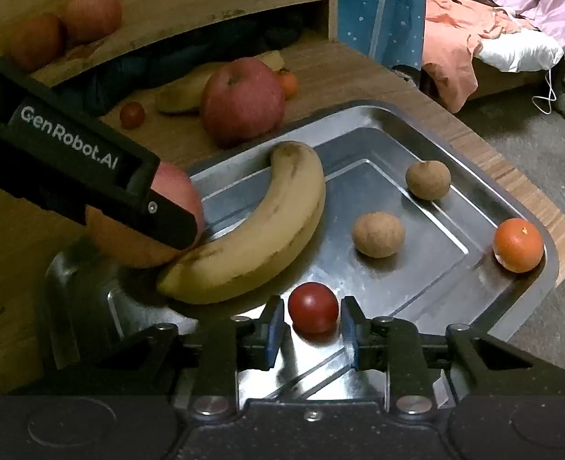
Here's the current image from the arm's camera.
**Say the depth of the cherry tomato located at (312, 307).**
Close to 0.144 m.

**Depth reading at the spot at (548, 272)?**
Looks like 0.158 m.

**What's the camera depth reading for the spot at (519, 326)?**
About 0.144 m from the camera.

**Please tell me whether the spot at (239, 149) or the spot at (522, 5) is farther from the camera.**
The spot at (522, 5), it's more distant.

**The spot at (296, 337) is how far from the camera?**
I'd estimate 0.172 m.

